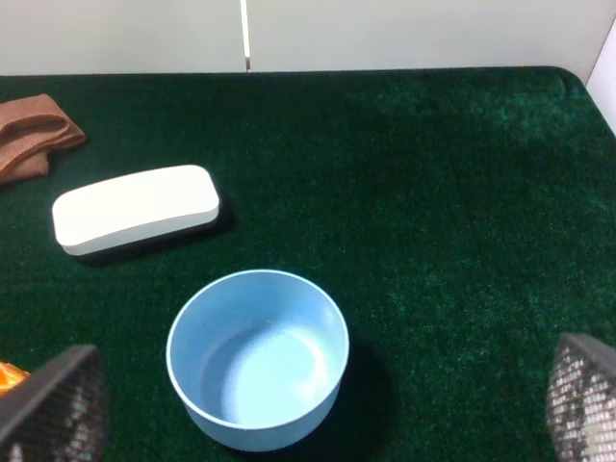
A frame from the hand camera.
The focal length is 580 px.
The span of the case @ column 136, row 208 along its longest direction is 13 cm.
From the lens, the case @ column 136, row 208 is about 48 cm away.
